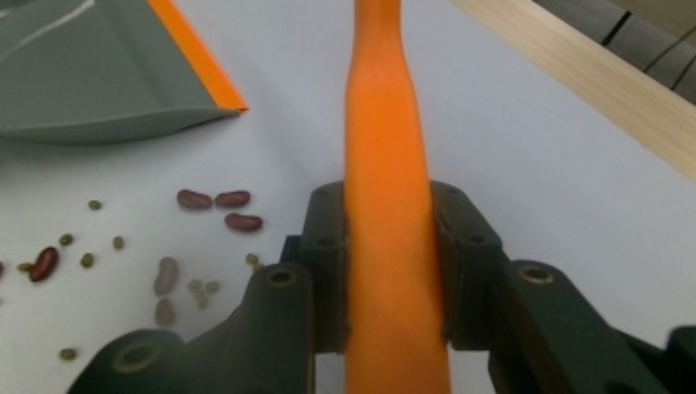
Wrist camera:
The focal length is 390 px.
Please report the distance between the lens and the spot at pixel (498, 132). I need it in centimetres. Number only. 22.5
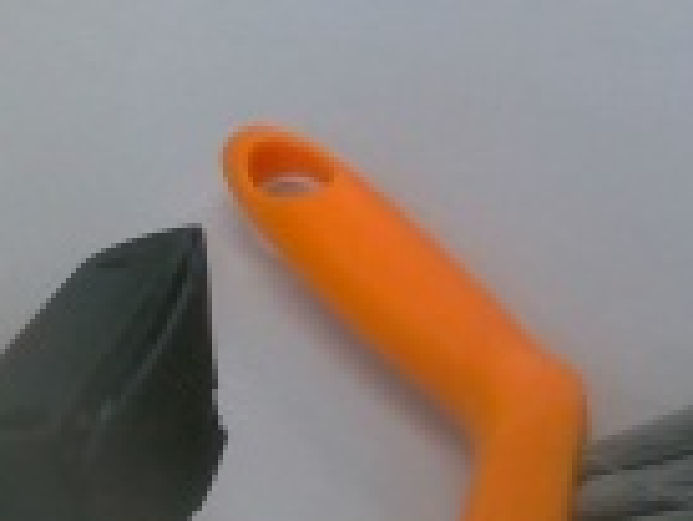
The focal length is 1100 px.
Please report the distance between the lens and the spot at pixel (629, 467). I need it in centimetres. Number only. 17.6
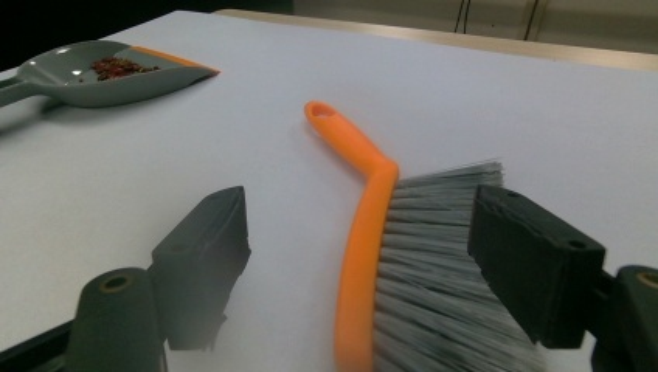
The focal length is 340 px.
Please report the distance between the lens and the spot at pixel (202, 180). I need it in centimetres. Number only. 22.8
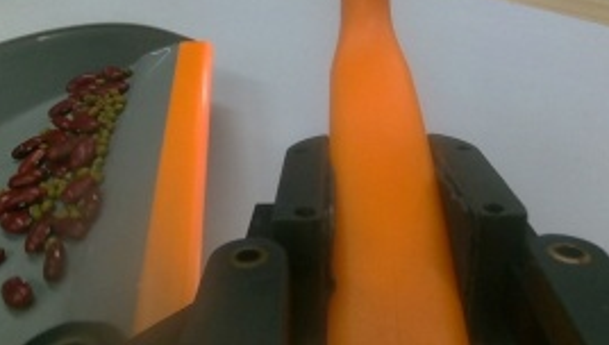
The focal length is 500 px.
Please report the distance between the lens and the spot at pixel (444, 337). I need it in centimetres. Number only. 7.3
